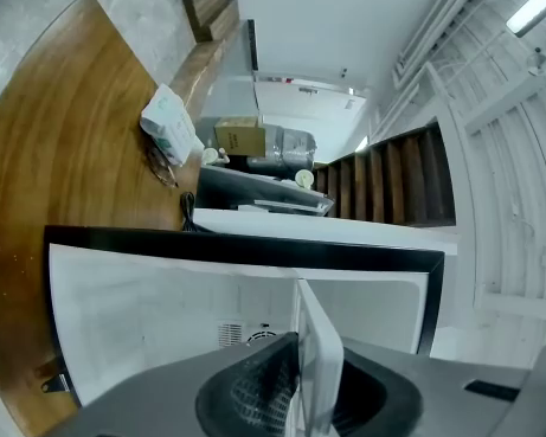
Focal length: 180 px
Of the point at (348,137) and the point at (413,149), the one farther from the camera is the point at (348,137).
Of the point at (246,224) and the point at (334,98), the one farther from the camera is the point at (334,98).
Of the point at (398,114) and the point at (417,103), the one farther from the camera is the point at (398,114).
